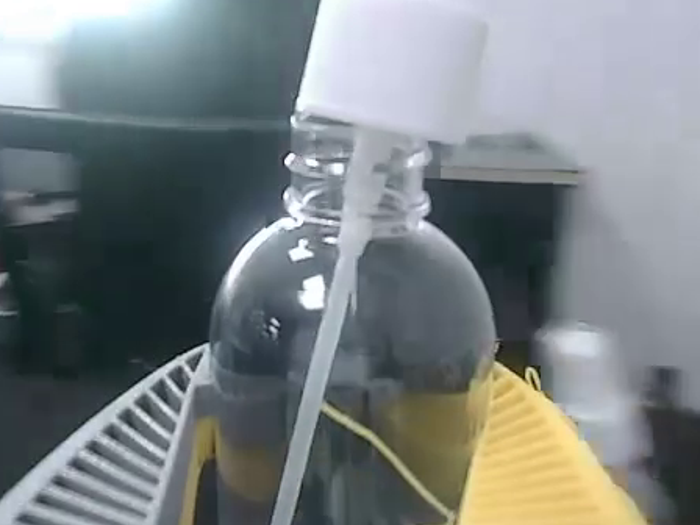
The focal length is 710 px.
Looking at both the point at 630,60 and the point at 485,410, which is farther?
the point at 630,60

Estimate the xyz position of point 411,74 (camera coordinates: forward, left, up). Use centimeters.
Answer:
(8.9, -0.8, 2.4)

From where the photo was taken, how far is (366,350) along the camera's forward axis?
0.100m

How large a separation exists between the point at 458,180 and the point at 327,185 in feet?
5.578

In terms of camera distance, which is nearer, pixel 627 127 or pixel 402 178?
pixel 402 178

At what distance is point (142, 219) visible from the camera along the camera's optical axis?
60.8 cm

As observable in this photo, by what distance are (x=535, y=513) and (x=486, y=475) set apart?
0.010 meters

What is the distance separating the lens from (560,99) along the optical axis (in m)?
1.955

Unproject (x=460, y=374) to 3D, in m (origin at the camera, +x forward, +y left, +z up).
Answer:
(0.105, -0.016, -0.016)

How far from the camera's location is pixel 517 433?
0.108 metres

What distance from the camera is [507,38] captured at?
6.828 feet

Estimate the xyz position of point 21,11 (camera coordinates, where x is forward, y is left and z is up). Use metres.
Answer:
(2.138, 1.023, 0.780)

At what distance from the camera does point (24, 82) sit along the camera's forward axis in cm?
219.7

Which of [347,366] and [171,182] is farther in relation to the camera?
[171,182]

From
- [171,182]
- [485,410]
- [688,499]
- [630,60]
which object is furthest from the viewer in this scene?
[630,60]

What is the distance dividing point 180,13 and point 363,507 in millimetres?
734

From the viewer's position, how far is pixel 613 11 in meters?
1.774

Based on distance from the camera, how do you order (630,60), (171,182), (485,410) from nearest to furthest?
1. (485,410)
2. (171,182)
3. (630,60)

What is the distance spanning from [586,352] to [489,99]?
6.751 feet

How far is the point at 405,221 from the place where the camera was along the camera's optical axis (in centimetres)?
10.2

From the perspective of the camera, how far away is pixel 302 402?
10.2 centimetres

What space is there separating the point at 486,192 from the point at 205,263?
1.254 metres

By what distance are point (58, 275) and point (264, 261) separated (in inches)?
24.13
